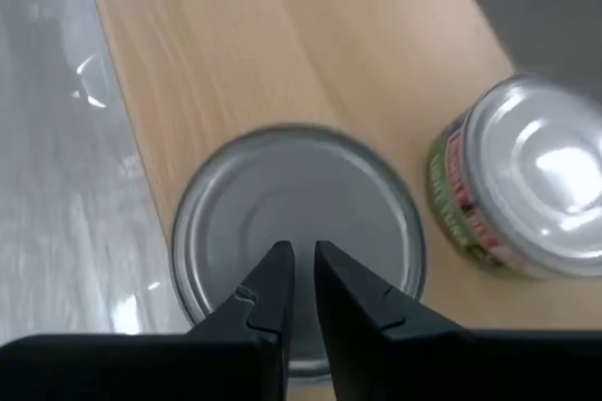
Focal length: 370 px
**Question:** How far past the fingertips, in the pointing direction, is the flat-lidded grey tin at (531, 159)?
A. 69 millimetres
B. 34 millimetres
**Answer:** B.

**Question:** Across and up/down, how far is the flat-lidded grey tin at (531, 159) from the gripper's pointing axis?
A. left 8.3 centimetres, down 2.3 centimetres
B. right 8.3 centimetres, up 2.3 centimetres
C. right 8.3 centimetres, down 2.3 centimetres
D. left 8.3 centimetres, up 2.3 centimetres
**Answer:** B.

